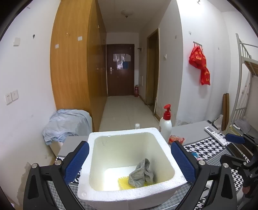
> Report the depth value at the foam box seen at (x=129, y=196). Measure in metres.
0.102 m, roughly.
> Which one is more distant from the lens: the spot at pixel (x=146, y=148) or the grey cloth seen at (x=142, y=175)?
The spot at pixel (x=146, y=148) is the farther one.
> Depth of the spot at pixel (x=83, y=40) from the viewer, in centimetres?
90.8 cm.
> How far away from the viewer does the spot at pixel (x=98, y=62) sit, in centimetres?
The depth is 186.7 cm.
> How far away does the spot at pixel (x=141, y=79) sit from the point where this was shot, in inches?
Maybe 127.3 in.
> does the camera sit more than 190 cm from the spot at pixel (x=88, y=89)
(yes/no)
no
